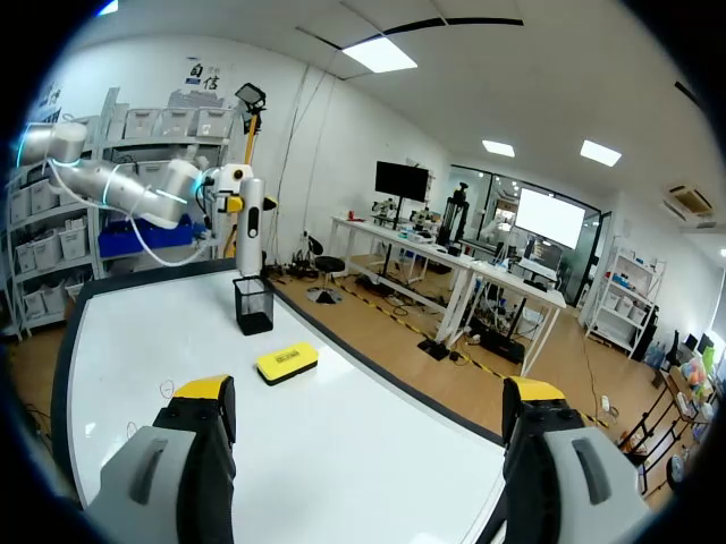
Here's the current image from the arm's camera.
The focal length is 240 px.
How far is pixel (543, 240) from me, looking through this camera? (in feet) No need to be exact. Reply in plain English.
Answer: Somewhere near 5 feet.
Estimate the distance from the camera to pixel (563, 185). (in feet) No need to be exact. Reply in plain English.
Answer: Pixel (563, 185) sits about 12 feet away.
Is pixel (537, 238) located more distant from the camera compared to pixel (506, 235)?
Answer: no
How far is it from pixel (177, 323) over to pixel (483, 198)? (in feet) No need to be exact. Reply in plain English.
Answer: Approximately 20 feet.
Can you see whether pixel (177, 323) or pixel (209, 365) is farther from the camera? Reply in plain English.
Answer: I think pixel (177, 323).
